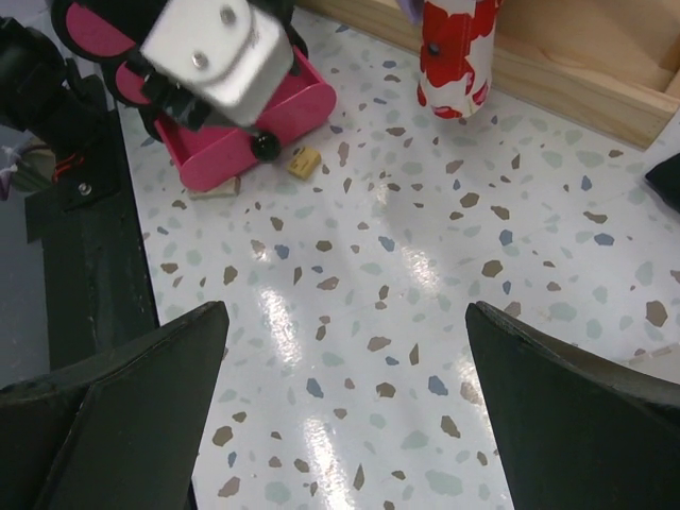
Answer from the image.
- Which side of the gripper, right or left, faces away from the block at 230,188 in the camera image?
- Right.
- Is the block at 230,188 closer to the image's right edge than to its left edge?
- No.
